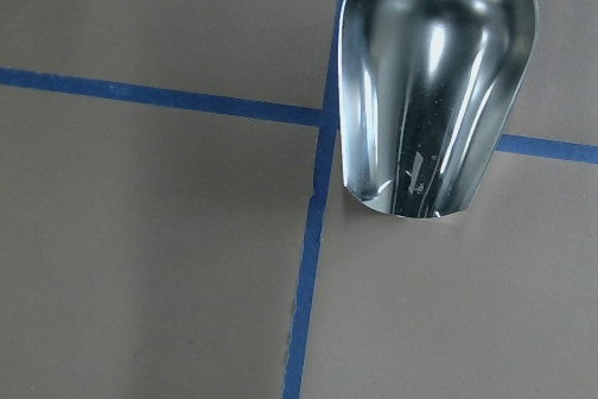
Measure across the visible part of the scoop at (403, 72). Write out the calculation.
Physical span ≈ 9.4 cm
Opposite edges: (337, 72), (523, 72)
Span in pixels = 523 − 337 = 186 px
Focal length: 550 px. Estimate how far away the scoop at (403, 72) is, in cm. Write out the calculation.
Depth = focal length × physical span / span in pixels = 550 × 9.4 / 186 = 27.8 cm
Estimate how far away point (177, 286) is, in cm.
32.1
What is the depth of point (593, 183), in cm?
31.4
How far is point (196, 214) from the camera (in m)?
0.319
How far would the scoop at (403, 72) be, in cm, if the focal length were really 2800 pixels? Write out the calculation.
Depth = focal length × physical span / span in pixels = 2800 × 9.4 / 186 = 141.5 cm
